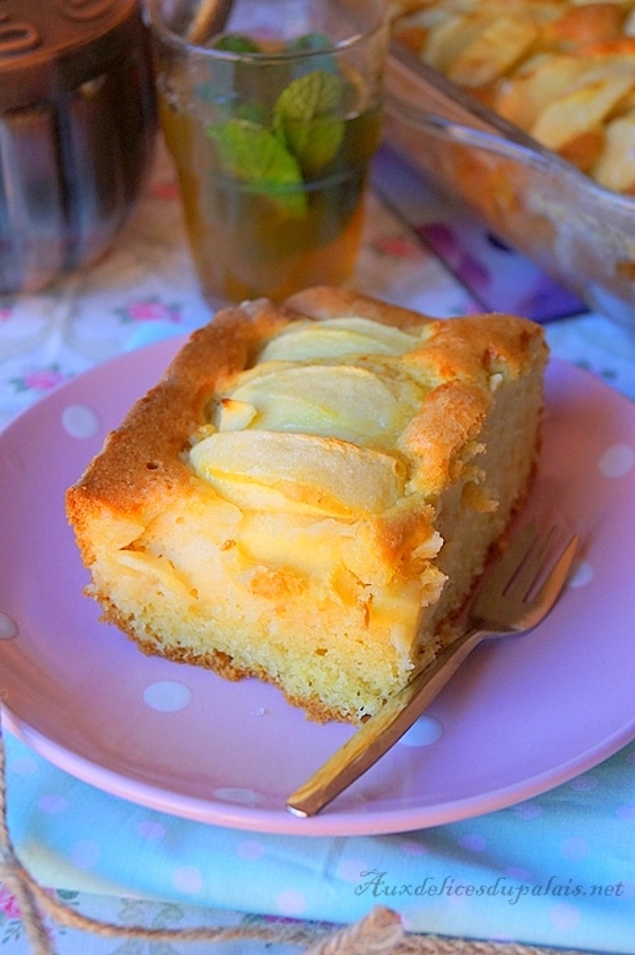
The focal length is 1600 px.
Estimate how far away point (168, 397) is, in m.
0.37
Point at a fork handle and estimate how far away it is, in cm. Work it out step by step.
Position in the image: (381, 730)
Edge pixels: (295, 814), (484, 630)
Apparent span = sqrt((484 - 295)**2 + (814 - 630)**2) = 264 px
Real span ~ 5.2 cm
Depth = focal length * real span / apparent span = 1600 * 5.2 / 264 = 31.5 cm
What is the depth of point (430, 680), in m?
0.33
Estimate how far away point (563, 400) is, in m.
0.41
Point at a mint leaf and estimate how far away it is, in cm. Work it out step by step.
Position in the image: (310, 119)
Edge pixels: (310, 174), (313, 70)
Apparent span = sqrt((313 - 310)**2 + (174 - 70)**2) = 104 px
Real span ~ 2.8 cm
Depth = focal length * real span / apparent span = 1600 * 2.8 / 104 = 43.1 cm
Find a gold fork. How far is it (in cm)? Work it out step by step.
Position in the image: (484, 618)
Edge pixels: (300, 816), (568, 537)
Apparent span = sqrt((568 - 300)**2 + (816 - 537)**2) = 387 px
Real span ~ 8.6 cm
Depth = focal length * real span / apparent span = 1600 * 8.6 / 387 = 35.6 cm
